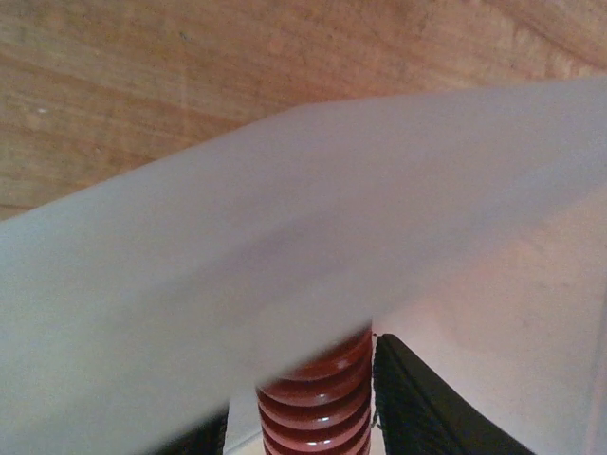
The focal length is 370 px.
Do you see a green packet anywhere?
No
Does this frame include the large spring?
Yes
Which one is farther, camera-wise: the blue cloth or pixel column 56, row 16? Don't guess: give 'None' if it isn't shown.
None
